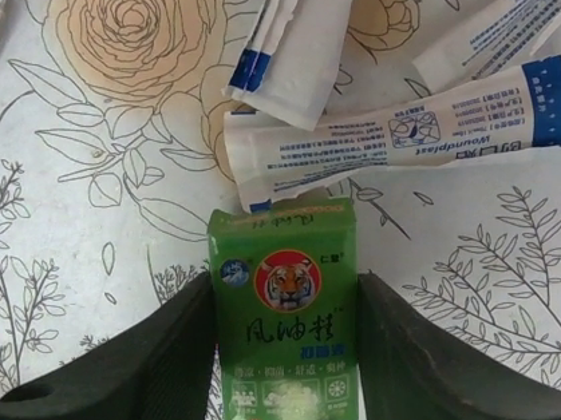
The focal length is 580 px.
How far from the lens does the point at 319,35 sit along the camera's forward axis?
0.412 ft

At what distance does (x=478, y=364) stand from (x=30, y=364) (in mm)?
124

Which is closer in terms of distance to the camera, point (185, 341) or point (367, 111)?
point (185, 341)

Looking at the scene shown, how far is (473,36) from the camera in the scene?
129 mm

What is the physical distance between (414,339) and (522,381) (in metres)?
0.021

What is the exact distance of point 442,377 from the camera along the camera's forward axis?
7.9cm

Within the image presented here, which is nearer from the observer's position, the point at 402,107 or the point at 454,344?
the point at 454,344

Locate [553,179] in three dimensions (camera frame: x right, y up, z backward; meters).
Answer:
(0.070, 0.008, -0.147)

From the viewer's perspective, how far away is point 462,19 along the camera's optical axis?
0.136 m

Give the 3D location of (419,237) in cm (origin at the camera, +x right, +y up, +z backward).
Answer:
(3.6, -0.7, -15.0)

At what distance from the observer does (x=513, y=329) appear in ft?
0.520

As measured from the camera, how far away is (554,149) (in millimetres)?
132

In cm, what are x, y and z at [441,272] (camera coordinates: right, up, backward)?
(4.3, -1.7, -15.3)

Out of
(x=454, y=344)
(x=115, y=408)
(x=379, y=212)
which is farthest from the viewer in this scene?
(x=379, y=212)

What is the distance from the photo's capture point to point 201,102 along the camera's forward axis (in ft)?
0.459

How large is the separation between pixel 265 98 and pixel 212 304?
0.156ft

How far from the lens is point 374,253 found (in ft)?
0.497

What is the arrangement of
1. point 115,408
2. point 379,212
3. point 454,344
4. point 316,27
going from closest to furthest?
point 115,408 < point 454,344 < point 316,27 < point 379,212

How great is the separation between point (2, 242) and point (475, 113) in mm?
121

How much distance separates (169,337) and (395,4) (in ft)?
0.298

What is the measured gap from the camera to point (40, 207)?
0.480 ft

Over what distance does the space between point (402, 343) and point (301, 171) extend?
56 millimetres

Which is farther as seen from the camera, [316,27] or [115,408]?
[316,27]
